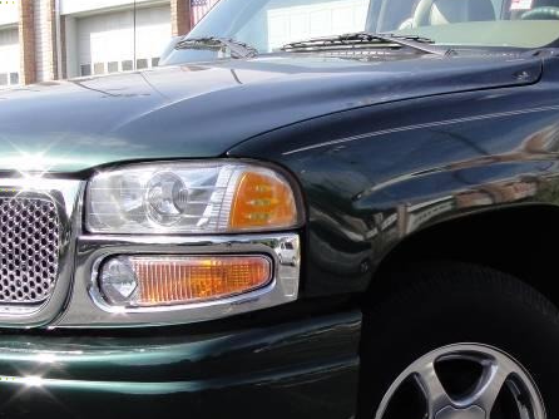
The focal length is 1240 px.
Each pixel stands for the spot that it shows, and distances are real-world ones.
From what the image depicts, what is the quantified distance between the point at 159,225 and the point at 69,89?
0.87 meters

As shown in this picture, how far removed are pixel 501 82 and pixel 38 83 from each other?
1.32 metres

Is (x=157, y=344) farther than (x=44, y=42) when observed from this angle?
No

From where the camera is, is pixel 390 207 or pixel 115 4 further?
pixel 115 4

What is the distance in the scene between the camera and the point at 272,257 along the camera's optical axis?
8.29ft

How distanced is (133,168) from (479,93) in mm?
917

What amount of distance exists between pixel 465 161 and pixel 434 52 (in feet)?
2.18

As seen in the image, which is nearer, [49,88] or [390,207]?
[390,207]

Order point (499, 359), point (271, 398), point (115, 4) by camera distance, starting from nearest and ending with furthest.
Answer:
1. point (271, 398)
2. point (499, 359)
3. point (115, 4)

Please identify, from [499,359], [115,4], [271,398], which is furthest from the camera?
[115,4]

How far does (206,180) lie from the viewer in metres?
2.56

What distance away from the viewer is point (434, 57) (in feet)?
11.0

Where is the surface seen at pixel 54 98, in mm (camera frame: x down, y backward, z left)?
(-274, -3140, 553)

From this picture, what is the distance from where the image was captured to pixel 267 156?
8.41ft

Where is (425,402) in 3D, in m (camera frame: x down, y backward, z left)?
(0.44, -2.83, -0.33)

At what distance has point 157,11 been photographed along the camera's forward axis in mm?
34826

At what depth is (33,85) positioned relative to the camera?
356 cm

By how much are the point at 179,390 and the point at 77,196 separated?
482mm

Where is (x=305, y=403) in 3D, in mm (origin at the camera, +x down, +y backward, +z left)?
(391, -2509, -52)

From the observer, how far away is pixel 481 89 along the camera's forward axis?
305cm

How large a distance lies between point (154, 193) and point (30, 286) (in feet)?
1.20

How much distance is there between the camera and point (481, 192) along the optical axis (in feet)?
9.43

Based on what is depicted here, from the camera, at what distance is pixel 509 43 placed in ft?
11.5
